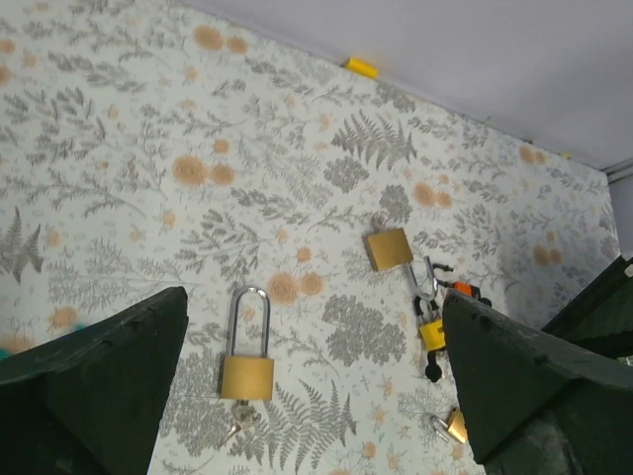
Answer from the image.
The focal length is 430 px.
Compared with the spot at (x=164, y=316), is the long padlock @ (x=247, y=374) closer to the camera?
Answer:
no
Find the distance between the spot at (x=357, y=95) and the camera. (in centimetres) Don't use digits.
Answer:
sixty-seven centimetres
What's the camera depth reading for the small silver key @ (x=238, y=419)? (in centimetres) Don't use digits.
Answer:
forty-six centimetres
Quick check: how far is the long padlock @ (x=247, y=374) from the small silver key @ (x=238, y=419)? (in centimetres) Don't use digits.
Answer:
five centimetres
Could you tell me how far apart the spot at (x=217, y=134) and the spot at (x=357, y=95) really are? (in centimetres) Don't use digits.
Answer:
twenty-five centimetres
What's farther from the viewpoint: the spot at (x=439, y=260) or the spot at (x=207, y=407)?
Answer:
the spot at (x=439, y=260)
I want to know how far the spot at (x=115, y=152) is from the camera. (in centimetres) Don't use digits.
Answer:
forty-eight centimetres
How far is it from the spot at (x=115, y=152) over to the spot at (x=439, y=260)? (in centimetres) Don't use digits.
Answer:
forty-seven centimetres
